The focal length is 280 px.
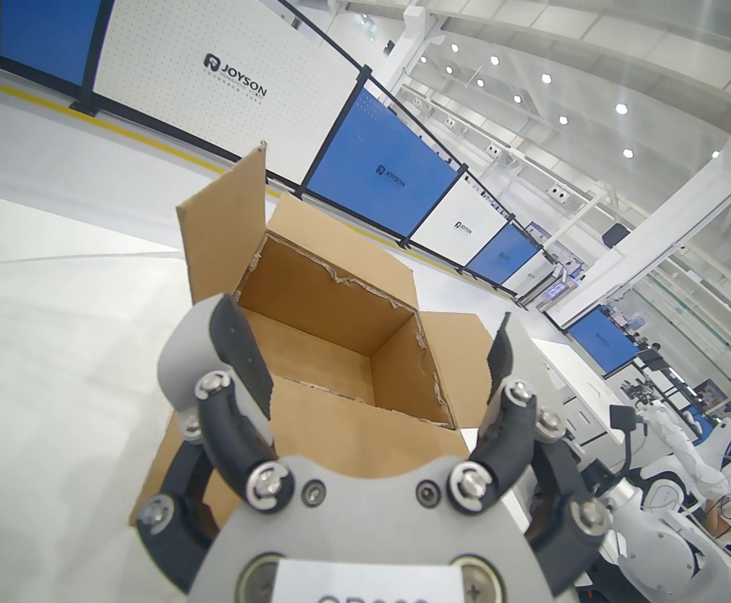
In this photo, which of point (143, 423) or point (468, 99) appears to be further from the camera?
point (468, 99)

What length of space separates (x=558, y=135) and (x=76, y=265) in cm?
1096.3

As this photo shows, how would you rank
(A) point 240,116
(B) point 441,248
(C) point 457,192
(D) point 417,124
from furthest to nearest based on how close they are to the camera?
(B) point 441,248
(C) point 457,192
(D) point 417,124
(A) point 240,116

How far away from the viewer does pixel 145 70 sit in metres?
1.517

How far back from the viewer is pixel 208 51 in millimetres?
1565

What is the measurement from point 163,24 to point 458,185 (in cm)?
275.1

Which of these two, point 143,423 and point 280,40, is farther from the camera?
point 280,40

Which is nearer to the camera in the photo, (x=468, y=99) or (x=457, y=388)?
(x=457, y=388)

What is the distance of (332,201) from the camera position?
266.0 centimetres

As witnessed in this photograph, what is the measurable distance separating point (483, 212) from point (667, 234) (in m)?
4.839

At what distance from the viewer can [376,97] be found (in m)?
2.128

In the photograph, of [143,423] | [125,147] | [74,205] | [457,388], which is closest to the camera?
[143,423]

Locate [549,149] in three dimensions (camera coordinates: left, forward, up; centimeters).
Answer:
(-538.4, 807.4, 467.7)

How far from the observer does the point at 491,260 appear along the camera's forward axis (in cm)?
444.2

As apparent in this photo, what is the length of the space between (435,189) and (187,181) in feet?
7.660

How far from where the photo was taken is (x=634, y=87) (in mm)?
5811

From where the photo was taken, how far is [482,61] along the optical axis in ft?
25.929

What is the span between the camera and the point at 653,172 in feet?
20.875

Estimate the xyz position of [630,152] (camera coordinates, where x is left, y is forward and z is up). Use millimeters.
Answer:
(-6894, 6728, 4013)

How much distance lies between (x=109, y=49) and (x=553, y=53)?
9980mm

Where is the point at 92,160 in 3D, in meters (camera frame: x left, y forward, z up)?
(1.447, 1.297, 0.727)

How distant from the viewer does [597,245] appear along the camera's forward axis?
6.910m

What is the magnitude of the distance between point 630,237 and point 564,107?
4520 mm
